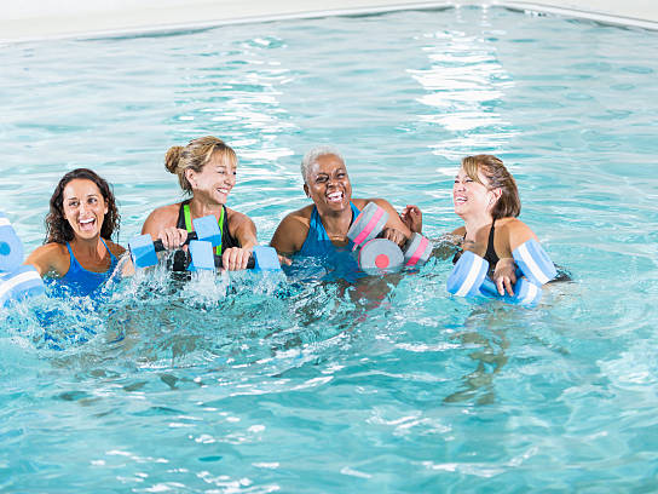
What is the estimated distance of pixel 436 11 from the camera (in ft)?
52.4

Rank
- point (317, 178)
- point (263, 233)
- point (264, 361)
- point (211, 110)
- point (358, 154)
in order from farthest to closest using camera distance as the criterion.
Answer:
1. point (211, 110)
2. point (358, 154)
3. point (263, 233)
4. point (317, 178)
5. point (264, 361)

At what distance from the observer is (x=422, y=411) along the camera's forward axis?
3592 millimetres

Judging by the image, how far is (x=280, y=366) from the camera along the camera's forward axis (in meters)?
3.96

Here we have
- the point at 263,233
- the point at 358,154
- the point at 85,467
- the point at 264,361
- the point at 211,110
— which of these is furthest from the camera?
the point at 211,110

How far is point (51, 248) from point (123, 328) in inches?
27.0

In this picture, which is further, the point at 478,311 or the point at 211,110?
the point at 211,110

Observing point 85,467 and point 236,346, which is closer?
point 85,467

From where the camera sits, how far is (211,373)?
3.90 meters

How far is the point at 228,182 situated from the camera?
4.87 metres

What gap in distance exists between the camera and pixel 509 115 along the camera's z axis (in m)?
8.98

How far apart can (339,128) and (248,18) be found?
7303 mm

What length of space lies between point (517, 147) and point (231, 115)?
3.23 m

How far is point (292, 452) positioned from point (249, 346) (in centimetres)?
85

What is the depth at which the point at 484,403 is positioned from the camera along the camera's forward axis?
3.61 m

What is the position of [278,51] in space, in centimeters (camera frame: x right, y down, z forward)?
(-75, -293, 1269)

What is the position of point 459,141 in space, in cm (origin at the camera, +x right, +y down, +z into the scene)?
(126, -103, 819)

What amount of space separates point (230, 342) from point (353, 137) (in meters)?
4.58

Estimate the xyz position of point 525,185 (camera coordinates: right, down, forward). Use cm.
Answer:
(161, -50, 691)

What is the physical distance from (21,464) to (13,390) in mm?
560

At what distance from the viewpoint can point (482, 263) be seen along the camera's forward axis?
13.5 feet

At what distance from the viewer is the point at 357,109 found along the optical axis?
9442 mm
